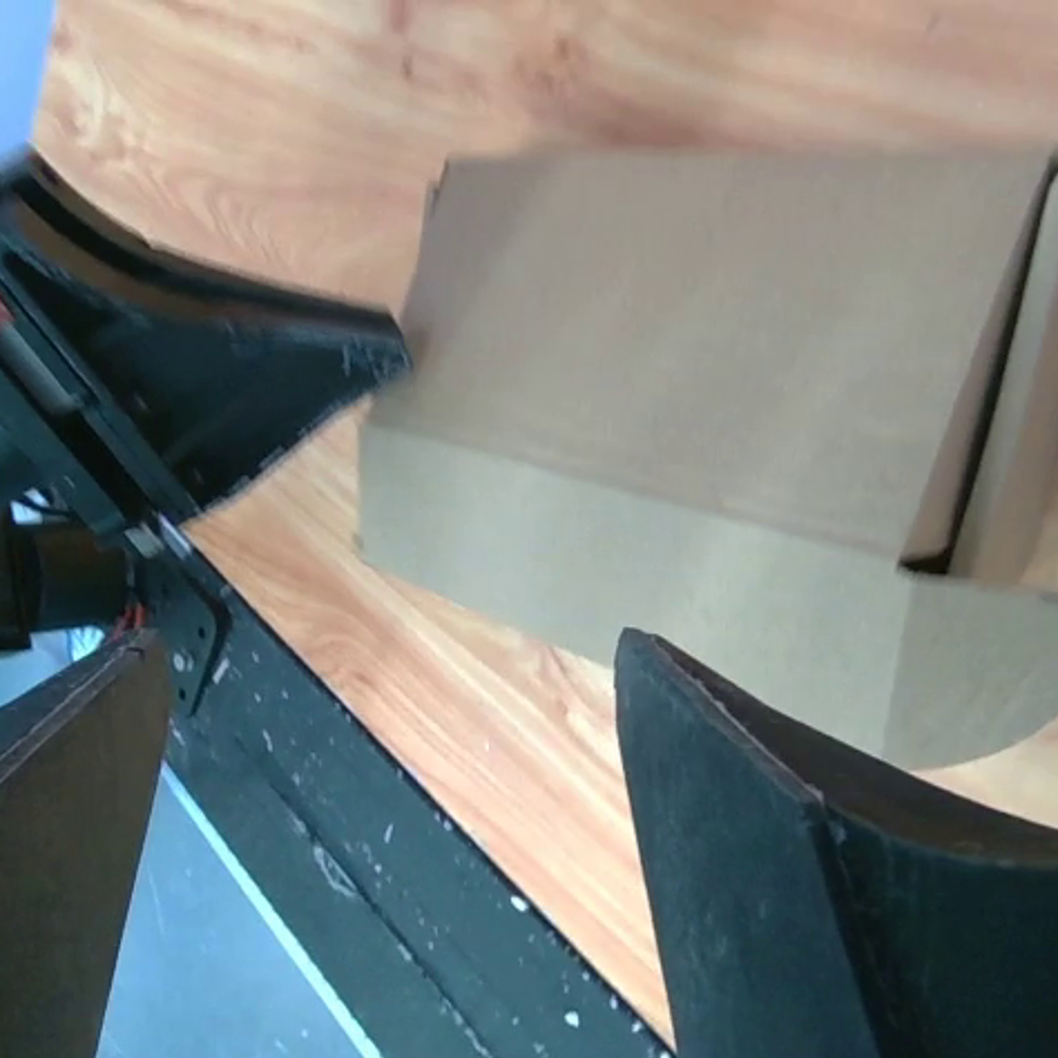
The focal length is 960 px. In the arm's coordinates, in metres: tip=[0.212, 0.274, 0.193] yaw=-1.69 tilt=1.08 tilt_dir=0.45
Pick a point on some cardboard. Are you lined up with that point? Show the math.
Cardboard: at (724, 418)
Where the gripper would land if it went straight down: (704, 590)
Error right in the image ≈ 0.002 m
Error up in the image ≈ 0.041 m
Image right, in the arm's axes = (cos(yaw), sin(yaw)) = (cos(-1.69), sin(-1.69)) = (-0.119, -0.993)
Image up, in the arm's axes = (-sin(yaw), cos(yaw)) = (0.993, -0.119)
Move = error right · image right + error up · image up = 0.002 · (-0.119, -0.993) + 0.041 · (0.993, -0.119) = (0.040, -0.007) m
New position = tip + move = (0.212, 0.274) + (0.040, -0.007) = (0.252, 0.267) m
Distance to move = √(0.040² + (-0.007)²) = 0.041 m
Lined up (within 0.02 m)? 0.041 ≥ 0.02, so no
